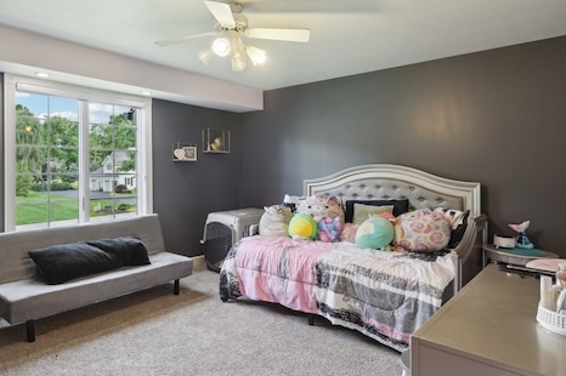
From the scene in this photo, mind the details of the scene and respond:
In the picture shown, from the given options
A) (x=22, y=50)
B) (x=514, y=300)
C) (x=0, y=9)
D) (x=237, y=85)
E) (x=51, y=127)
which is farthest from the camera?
(x=237, y=85)

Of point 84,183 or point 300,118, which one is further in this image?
point 300,118

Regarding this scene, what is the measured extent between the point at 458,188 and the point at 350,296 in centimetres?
167

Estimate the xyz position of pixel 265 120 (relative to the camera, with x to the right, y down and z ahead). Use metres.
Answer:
(-0.27, -0.97, 5.22)

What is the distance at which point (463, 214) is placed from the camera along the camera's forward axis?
3453 mm

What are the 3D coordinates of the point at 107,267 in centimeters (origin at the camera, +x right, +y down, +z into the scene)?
(-160, 72, 319)

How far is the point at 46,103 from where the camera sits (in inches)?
135

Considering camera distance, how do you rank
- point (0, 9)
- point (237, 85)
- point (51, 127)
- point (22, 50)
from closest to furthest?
point (0, 9)
point (22, 50)
point (51, 127)
point (237, 85)

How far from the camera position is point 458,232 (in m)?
3.31

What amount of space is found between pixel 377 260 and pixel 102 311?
2.44m

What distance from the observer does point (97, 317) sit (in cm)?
308

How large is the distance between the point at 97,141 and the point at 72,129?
0.30 m

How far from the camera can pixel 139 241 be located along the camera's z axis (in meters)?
3.57

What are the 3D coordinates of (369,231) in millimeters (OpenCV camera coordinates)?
(738, 372, 3326)

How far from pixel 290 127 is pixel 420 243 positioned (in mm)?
2420

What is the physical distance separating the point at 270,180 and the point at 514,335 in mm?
4153

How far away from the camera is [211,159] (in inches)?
200

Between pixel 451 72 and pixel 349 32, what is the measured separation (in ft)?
4.62

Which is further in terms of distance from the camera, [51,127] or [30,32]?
[51,127]

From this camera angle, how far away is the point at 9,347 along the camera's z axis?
249 centimetres

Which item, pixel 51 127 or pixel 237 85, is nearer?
pixel 51 127

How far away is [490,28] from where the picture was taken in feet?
10.1

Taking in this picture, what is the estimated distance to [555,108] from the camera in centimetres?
340
